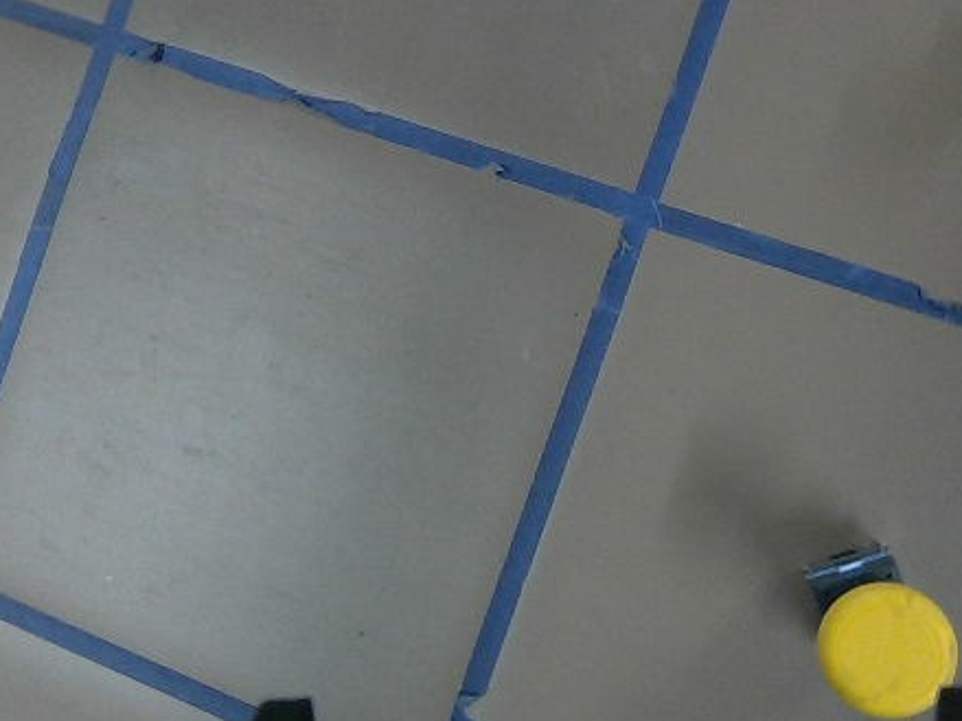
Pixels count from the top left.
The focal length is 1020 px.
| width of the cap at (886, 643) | 3.8 centimetres |
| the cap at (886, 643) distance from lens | 29.2 centimetres |
